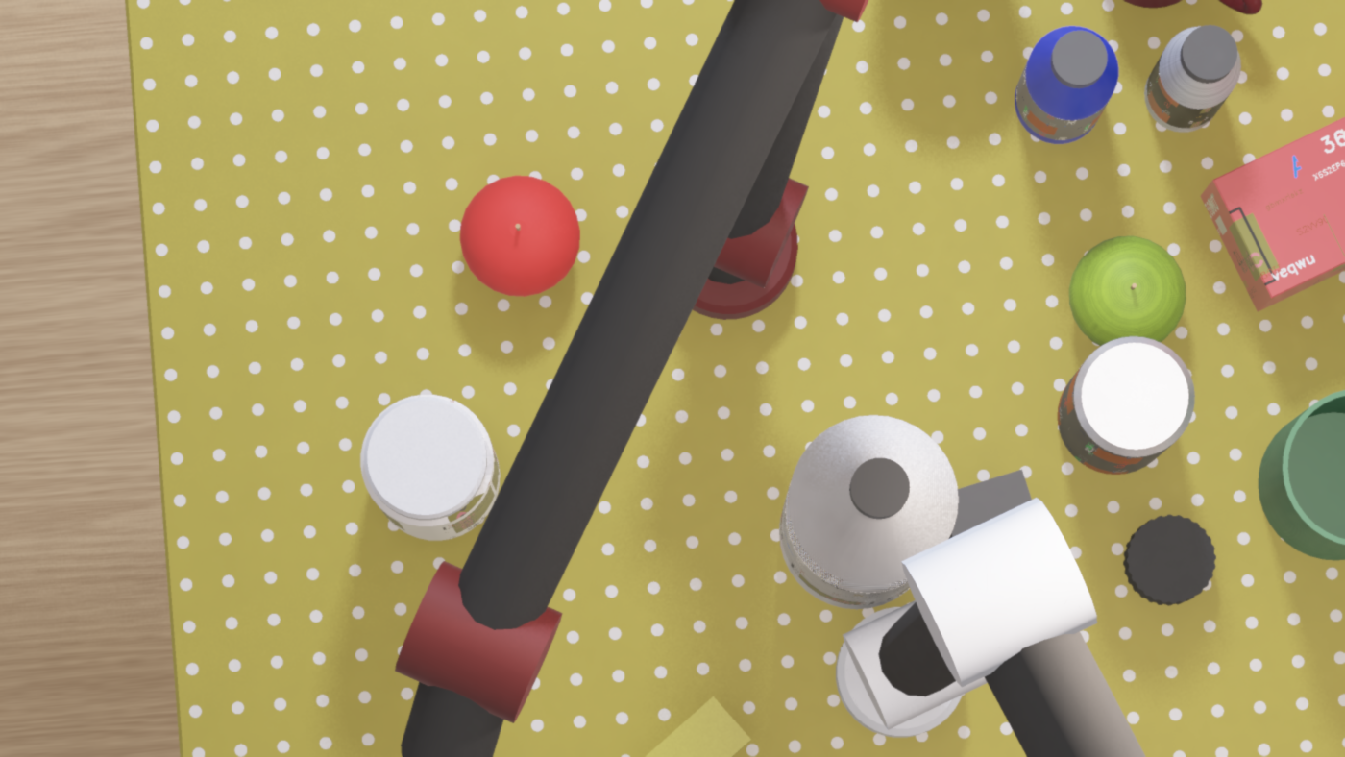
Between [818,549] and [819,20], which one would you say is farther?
[818,549]

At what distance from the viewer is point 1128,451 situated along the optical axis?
2614 mm

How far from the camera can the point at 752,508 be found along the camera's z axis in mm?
2732

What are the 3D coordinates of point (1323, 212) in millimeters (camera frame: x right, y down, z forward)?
(363, -93, 2683)

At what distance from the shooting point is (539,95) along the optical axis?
2756 millimetres

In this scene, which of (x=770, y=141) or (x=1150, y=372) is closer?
(x=770, y=141)

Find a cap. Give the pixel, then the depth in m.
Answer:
(1169,560), 2.704 m

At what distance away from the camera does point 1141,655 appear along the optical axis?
8.934 ft

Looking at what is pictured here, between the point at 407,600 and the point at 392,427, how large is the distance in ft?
0.519

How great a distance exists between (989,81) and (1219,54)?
0.183m

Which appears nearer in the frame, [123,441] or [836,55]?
[836,55]

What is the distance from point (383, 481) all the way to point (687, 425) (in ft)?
0.709

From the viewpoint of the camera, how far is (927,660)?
217.5 cm

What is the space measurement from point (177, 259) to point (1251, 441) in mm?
621

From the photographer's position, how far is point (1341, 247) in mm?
2681

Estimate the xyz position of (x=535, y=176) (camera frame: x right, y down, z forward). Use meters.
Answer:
(-0.078, -0.116, 2.751)

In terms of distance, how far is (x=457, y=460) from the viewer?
260.1 cm

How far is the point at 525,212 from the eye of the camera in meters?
2.687
